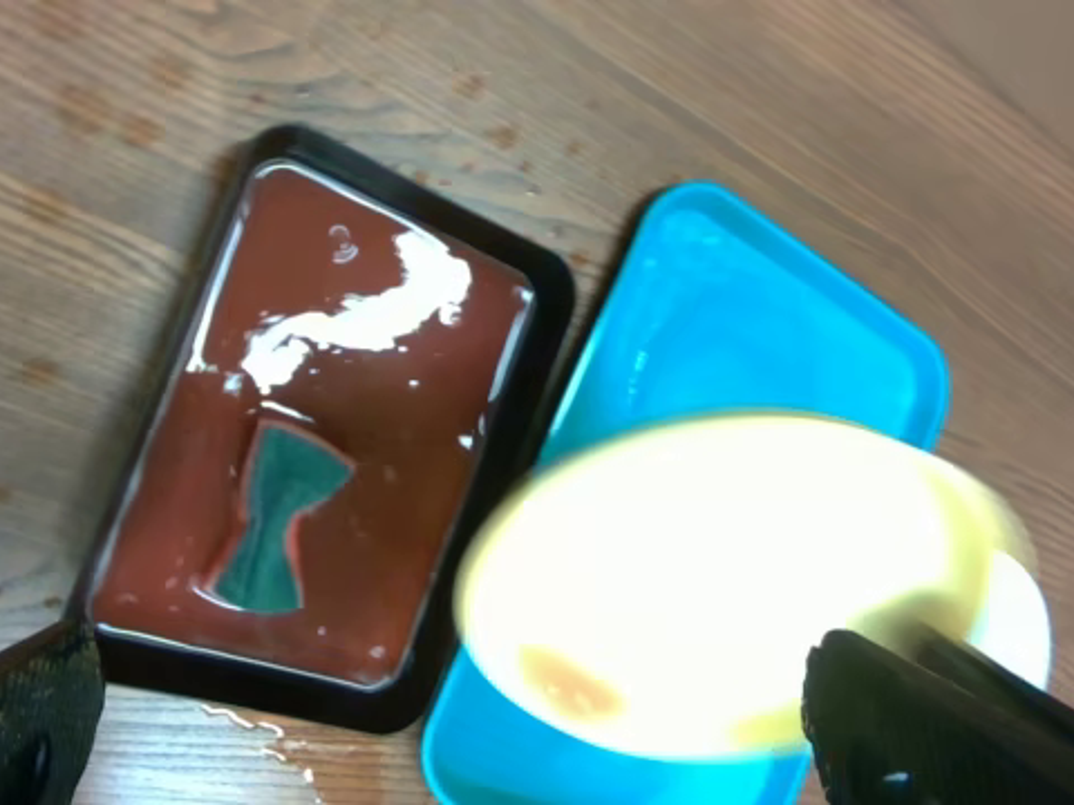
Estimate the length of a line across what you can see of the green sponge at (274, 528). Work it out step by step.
Real span ~ 9.7 cm
Edges: (244, 609), (310, 434)
Span in the image = sqrt((310 - 244)**2 + (609 - 434)**2) = 187 px
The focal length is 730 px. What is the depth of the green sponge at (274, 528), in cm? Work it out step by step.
Distance from the camera = focal length * real span / span in the image = 730 * 9.7 / 187 = 37.9 cm
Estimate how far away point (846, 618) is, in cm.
27.0
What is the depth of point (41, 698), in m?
0.08
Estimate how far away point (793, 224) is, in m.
0.50
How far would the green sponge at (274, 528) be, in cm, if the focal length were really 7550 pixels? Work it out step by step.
Distance from the camera = focal length * real span / span in the image = 7550 * 9.7 / 187 = 391.6 cm
